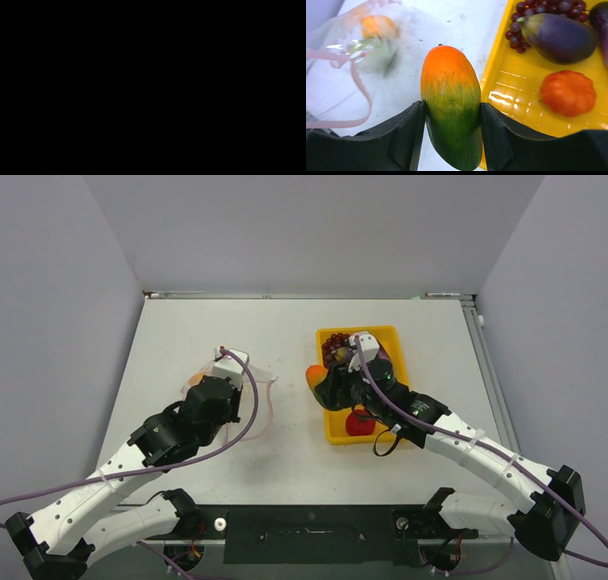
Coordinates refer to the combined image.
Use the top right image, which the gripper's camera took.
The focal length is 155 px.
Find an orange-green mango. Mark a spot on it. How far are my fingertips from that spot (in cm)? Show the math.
Where the fingertips would meet: at (452, 104), depth ~ 14.9 cm
Orange-green mango: at (450, 82), depth ~ 12.5 cm
Ahead = object depth - fingertip depth = 12.5 - 14.9 = -2.4 cm
Right of the fingertips ~ -0.1 cm
Down from the fingertips ~ -2.1 cm
Total distance = sqrt(ahead**2 + right**2 + down**2) = sqrt((-2.4)**2 + (-0.1)**2 + (-2.1)**2) = 3.2 cm
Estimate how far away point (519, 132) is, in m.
0.07
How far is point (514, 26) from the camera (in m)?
0.29
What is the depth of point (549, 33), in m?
0.23
